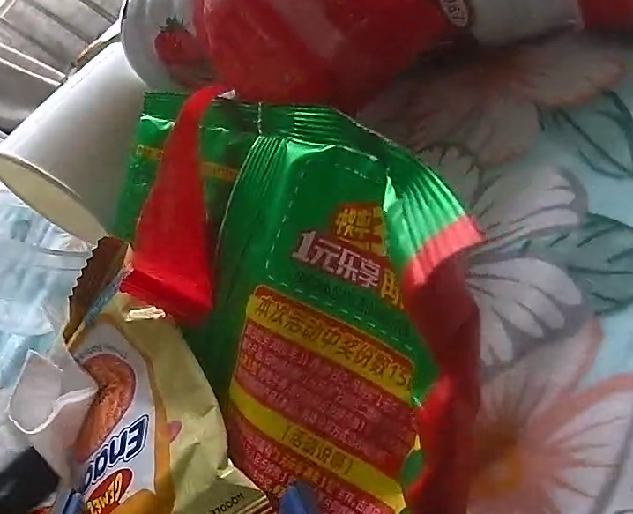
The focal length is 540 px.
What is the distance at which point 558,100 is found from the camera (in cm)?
14.2

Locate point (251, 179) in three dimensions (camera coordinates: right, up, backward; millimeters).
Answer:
(-18, 22, -154)

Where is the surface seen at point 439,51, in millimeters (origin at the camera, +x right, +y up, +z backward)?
(43, 68, -167)

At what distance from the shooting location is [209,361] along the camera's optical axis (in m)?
0.151

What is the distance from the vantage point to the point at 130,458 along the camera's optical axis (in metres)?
0.140

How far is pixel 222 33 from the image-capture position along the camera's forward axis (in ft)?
0.546

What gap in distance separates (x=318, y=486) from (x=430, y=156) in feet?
0.322

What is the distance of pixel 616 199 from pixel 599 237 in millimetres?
12

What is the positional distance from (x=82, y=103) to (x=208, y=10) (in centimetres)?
9.4

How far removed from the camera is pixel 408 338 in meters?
0.116

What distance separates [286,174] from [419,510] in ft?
0.292

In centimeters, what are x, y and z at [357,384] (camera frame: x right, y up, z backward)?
(1.0, -2.9, -12.2)

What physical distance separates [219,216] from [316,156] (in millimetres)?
38

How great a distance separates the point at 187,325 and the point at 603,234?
117 mm

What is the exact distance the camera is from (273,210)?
0.146 meters

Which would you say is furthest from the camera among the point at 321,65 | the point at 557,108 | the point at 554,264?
the point at 321,65

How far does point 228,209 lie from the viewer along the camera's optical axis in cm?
15.6

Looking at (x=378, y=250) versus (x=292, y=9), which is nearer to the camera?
(x=378, y=250)

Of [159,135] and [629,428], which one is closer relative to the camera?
[629,428]

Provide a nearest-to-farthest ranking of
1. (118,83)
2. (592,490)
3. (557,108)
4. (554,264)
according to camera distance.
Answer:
(592,490) < (554,264) < (557,108) < (118,83)

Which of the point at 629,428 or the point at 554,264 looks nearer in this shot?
the point at 629,428

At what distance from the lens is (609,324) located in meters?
0.106

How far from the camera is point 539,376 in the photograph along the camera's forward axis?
10.9cm
